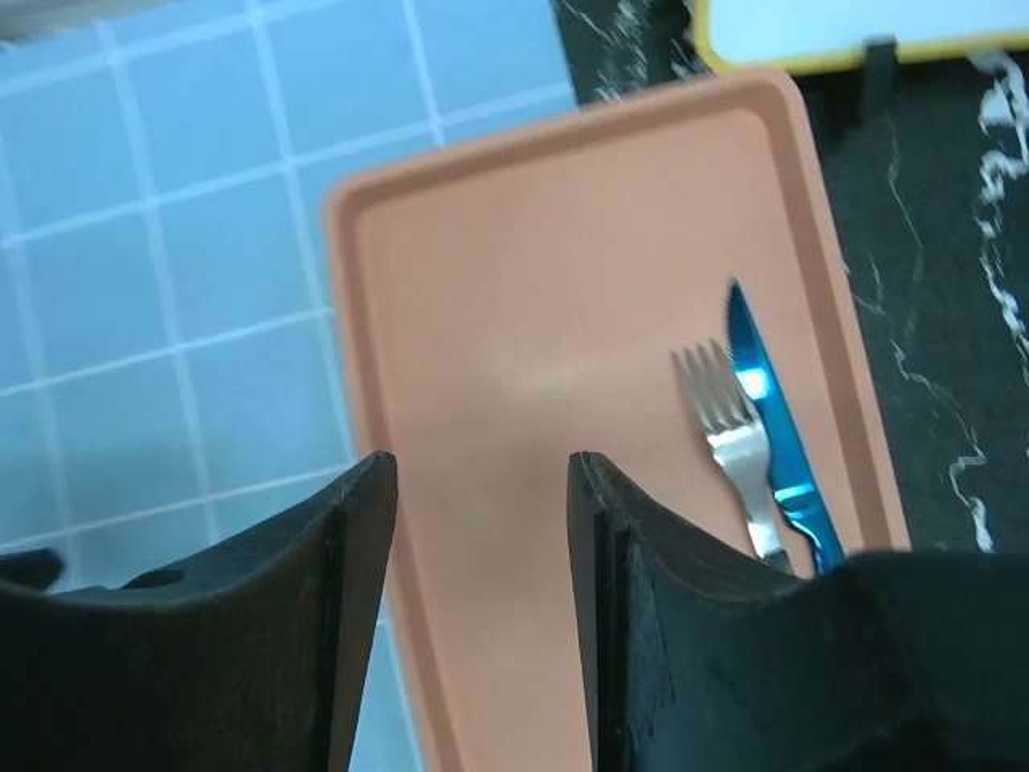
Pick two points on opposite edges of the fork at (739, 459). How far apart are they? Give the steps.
Real size ~ 2.3 cm
Endpoints: (721, 467), (769, 448)
Apparent size = sqrt((769 - 721)**2 + (467 - 448)**2) = 52 px
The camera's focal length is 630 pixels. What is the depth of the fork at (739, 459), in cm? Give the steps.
Distance from the camera = focal length * real size / apparent size = 630 * 2.3 / 52 = 27.9 cm
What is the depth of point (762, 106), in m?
0.296
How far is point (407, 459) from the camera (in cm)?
32.5
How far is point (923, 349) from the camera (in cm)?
30.6
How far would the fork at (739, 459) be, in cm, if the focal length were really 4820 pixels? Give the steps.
Distance from the camera = focal length * real size / apparent size = 4820 * 2.3 / 52 = 213.2 cm
